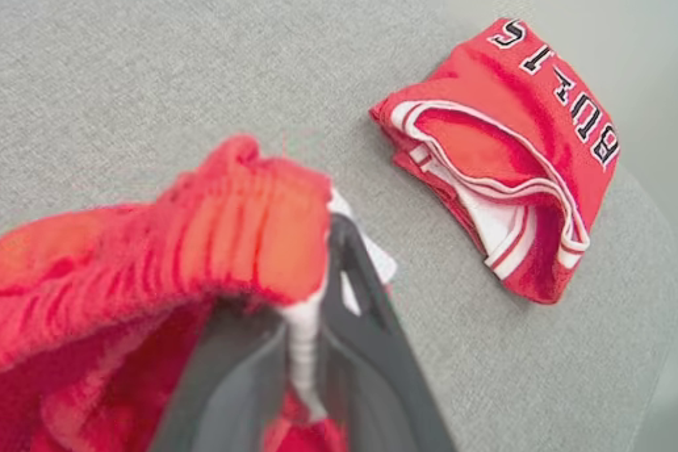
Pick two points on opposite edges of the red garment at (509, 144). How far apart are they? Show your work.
Physical span ≈ 15.3 cm
Endpoints: (440, 66), (589, 233)
Apparent span = √((589 - 440)² + (233 - 66)²) = 224 px
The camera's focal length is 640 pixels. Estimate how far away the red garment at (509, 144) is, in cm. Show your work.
Distance from the camera = focal length · physical span / apparent span = 640 · 15.3 / 224 = 43.7 cm
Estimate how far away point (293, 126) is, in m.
0.41
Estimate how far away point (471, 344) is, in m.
0.39
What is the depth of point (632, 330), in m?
0.46
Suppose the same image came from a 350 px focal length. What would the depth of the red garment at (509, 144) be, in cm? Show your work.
Distance from the camera = focal length · physical span / apparent span = 350 · 15.3 / 224 = 23.9 cm
